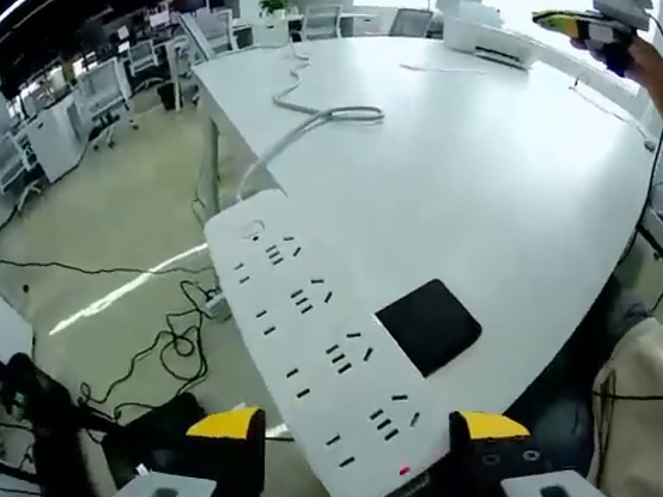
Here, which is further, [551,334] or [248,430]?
[551,334]

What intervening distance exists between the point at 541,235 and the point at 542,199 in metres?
0.067

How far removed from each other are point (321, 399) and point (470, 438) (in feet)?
0.269

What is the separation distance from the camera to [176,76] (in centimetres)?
280.5

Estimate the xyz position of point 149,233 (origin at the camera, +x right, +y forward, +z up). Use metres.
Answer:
(-0.968, 1.364, 0.103)

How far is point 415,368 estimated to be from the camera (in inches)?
5.93

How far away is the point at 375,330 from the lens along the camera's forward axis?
0.503 ft

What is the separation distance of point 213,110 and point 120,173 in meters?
2.013

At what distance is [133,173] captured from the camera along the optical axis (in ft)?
5.991

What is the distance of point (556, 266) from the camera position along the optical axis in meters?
0.196

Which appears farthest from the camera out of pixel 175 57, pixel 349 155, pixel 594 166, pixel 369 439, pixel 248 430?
pixel 175 57

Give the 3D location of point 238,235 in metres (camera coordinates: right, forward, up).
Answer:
(-0.068, 0.210, 0.010)

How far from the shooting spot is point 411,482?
0.104m

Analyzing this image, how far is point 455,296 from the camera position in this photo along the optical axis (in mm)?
183

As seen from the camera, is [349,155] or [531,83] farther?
[531,83]

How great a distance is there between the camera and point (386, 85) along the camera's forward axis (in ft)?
1.599

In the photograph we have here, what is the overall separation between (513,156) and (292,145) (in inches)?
10.78

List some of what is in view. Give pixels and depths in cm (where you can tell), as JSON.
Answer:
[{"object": "white power strip", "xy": [318, 362], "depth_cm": 14.5}, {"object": "white cable", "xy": [304, 127]}, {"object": "flat black rectangle", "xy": [427, 325], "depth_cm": 16.8}]
